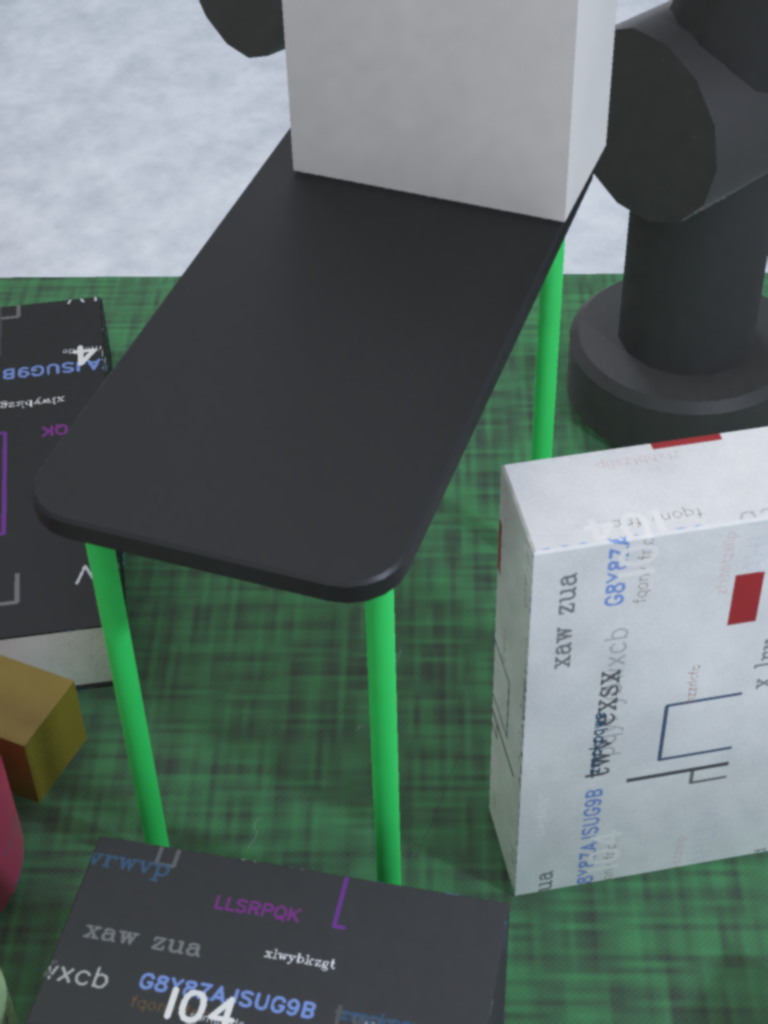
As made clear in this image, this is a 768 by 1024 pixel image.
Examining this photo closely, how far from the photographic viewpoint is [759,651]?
524 millimetres

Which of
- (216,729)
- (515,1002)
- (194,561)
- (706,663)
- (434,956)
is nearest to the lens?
(194,561)

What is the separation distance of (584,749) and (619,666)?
1.53 inches

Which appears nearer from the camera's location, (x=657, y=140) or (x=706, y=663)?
(x=706, y=663)

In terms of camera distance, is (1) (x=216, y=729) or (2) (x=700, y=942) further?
(1) (x=216, y=729)

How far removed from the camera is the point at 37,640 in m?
0.645

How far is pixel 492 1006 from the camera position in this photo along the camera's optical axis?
0.483 metres

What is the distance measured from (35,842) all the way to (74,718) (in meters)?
0.048

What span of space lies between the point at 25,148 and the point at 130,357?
82.57 inches

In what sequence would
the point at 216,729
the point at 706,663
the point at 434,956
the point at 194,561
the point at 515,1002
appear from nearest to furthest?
the point at 194,561, the point at 434,956, the point at 706,663, the point at 515,1002, the point at 216,729

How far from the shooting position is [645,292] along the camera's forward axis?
0.726 metres

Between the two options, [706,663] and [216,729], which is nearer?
[706,663]

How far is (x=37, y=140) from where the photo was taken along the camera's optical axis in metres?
2.509

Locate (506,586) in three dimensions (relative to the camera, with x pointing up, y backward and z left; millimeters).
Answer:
(-23, -523, -38)

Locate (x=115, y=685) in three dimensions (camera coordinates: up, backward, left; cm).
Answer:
(-5.5, -53.3, 8.4)

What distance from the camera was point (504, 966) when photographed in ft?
1.689

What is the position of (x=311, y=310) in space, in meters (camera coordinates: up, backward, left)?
(0.062, -0.520, 0.022)

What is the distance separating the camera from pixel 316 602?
696 mm

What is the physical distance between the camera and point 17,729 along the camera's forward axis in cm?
60.8

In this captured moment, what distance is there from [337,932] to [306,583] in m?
0.119

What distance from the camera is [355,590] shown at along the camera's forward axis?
43.7cm

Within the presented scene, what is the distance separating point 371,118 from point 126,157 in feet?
6.536

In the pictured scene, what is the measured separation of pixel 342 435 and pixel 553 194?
125 mm
